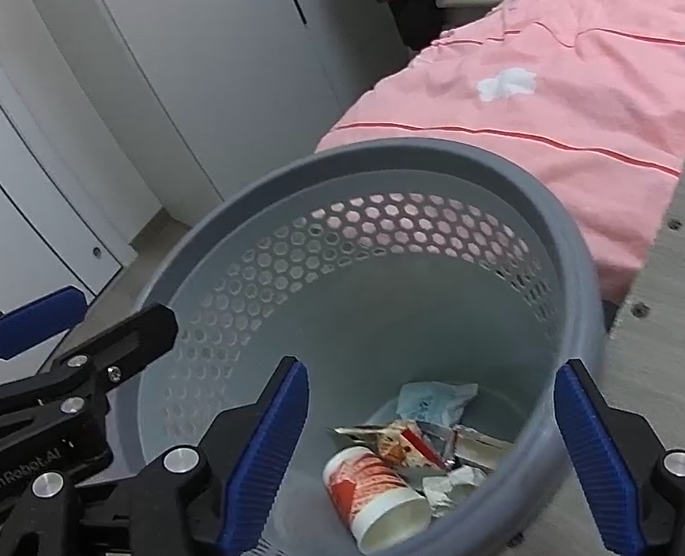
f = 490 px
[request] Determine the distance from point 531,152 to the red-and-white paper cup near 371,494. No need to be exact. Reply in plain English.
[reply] 12 inches or so.
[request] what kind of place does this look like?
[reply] a room indoors, maybe a bedroom
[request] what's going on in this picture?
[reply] robot gripper fingers are over a grey bin with holes around its upper part, holding a paper cup, wrappers and crumpled tissue, with pink fabric behind it.
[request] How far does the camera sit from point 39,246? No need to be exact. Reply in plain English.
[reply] That's 57 inches.
